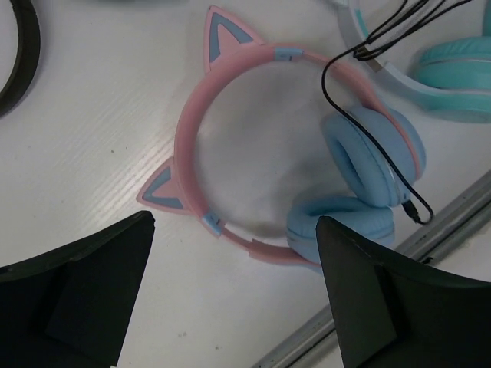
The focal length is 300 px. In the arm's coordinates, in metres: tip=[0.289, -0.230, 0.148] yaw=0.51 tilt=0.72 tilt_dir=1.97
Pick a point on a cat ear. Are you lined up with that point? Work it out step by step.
Cat ear: at (161, 193)
Spot straight below the gripper: (226, 180)
Error right in the picture ≈ -0.056 m
Error up in the picture ≈ -0.008 m
Picture right, in the arm's axes = (cos(yaw), sin(yaw)) = (cos(0.51), sin(0.51)) = (0.873, 0.488)
Picture up, in the arm's axes = (-sin(yaw), cos(yaw)) = (-0.488, 0.873)
Move = error right × picture right + error up × picture up = -0.056 × (0.873, 0.488) + (-0.008) × (-0.488, 0.873) = (-0.045, -0.034) m
Target = tip + move = (0.289, -0.230) + (-0.045, -0.034) = (0.244, -0.264) m
Distance to move = √((-0.045)² + (-0.034)²) = 0.056 m
Lined up (within 0.02 m)? 0.056 ≥ 0.02, so no
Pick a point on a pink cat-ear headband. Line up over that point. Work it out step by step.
Pink cat-ear headband: at (234, 50)
Spot straight below the gripper: (226, 180)
Error right in the picture ≈ 0.006 m
Error up in the picture ≈ 0.107 m
Picture right, in the arm's axes = (cos(yaw), sin(yaw)) = (cos(0.51), sin(0.51)) = (0.873, 0.488)
Picture up, in the arm's axes = (-sin(yaw), cos(yaw)) = (-0.488, 0.873)
Move = error right × picture right + error up × picture up = 0.006 × (0.873, 0.488) + 0.107 × (-0.488, 0.873) = (-0.047, 0.096) m
Target = tip + move = (0.289, -0.230) + (-0.047, 0.096) = (0.242, -0.134) m
Distance to move = √((-0.047)² + 0.096²) = 0.107 m
Lined up before moving (within 0.02 m)? 0.107 ≥ 0.02, so no
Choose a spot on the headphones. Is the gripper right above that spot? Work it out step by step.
Headphones: at (24, 68)
Spot straight below the gripper: (226, 180)
Error right in the picture ≈ -0.159 m
Error up in the picture ≈ 0.093 m
Picture right, in the arm's axes = (cos(yaw), sin(yaw)) = (cos(0.51), sin(0.51)) = (0.873, 0.488)
Picture up, in the arm's axes = (-sin(yaw), cos(yaw)) = (-0.488, 0.873)
Move = error right × picture right + error up × picture up = -0.159 × (0.873, 0.488) + 0.093 × (-0.488, 0.873) = (-0.184, 0.004) m
Target = tip + move = (0.289, -0.230) + (-0.184, 0.004) = (0.105, -0.226) m
Distance to move = √((-0.184)² + 0.004²) = 0.184 m
Lined up (within 0.02 m)? 0.184 ≥ 0.02, so no
